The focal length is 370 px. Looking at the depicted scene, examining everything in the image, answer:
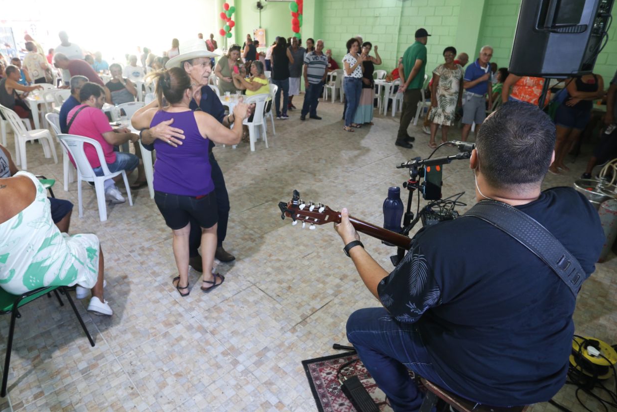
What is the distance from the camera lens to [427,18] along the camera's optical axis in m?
7.56

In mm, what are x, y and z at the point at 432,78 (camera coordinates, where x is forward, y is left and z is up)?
(5279, -1775, 1838)

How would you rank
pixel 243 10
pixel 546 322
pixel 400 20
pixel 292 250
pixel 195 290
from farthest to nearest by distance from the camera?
pixel 243 10 > pixel 400 20 > pixel 292 250 > pixel 195 290 > pixel 546 322

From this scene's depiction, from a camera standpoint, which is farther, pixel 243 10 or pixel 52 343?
pixel 243 10

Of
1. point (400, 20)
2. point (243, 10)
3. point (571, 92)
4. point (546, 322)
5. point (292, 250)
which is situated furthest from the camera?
point (243, 10)

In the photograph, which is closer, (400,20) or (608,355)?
(608,355)

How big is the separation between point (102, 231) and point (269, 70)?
258 inches

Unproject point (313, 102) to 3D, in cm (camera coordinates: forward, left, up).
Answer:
(681, -8, 195)

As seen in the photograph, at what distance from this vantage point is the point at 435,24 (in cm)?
750

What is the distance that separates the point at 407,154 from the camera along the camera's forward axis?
519 centimetres

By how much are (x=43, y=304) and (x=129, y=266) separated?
1.80 feet

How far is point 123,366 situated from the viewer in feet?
6.23

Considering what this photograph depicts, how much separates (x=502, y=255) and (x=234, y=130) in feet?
5.09

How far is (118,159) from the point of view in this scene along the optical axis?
3.39m

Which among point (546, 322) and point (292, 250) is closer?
point (546, 322)

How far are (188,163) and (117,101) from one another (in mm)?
3813

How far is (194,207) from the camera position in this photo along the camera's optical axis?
211 cm

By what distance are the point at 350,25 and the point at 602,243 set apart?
29.5ft

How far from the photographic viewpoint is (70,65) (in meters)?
4.80

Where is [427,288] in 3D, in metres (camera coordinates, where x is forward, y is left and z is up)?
(1.01, -0.32, -0.22)

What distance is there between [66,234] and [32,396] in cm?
84

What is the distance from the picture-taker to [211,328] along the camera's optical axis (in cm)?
215

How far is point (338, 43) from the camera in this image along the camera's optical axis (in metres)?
9.32
